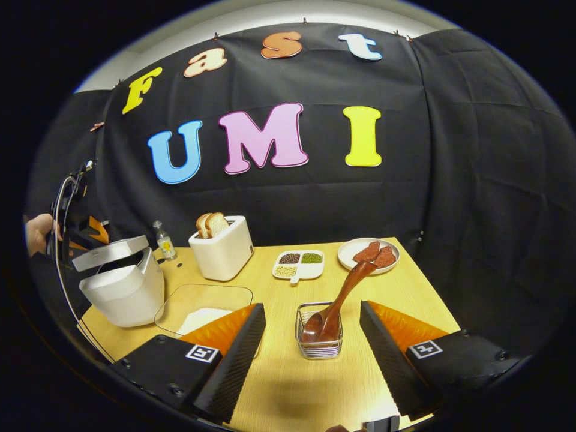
Is it the spot at pixel (311,259) or the wooden spoon at (345,291) that's closer to the camera?
a. the wooden spoon at (345,291) b. the spot at pixel (311,259)
a
Is it the small bottle at (165,243) or the spot at pixel (424,287) that's farther from the camera?
a. the small bottle at (165,243) b. the spot at pixel (424,287)
a
How far does the small bottle at (165,243) sit from the wooden spoon at (345,291)?
a. 73.0cm b. 18.5cm c. 36.7cm d. 9.3cm
a
depth of the spot at pixel (177,215)
a. 83.1cm b. 42.4cm
a
Looking at this photo, would you say the spot at pixel (347,195) is nearer to the camera than the spot at pixel (410,270)?
a. No b. Yes
a
Estimate the distance between the camera and the spot at pixel (272,213).
a. 80.9cm b. 125.8cm c. 304.0cm d. 195.6cm
a
What's the depth of the spot at pixel (236,213) in this frame?
a. 81.8cm b. 174.5cm c. 794.7cm d. 372.4cm
a
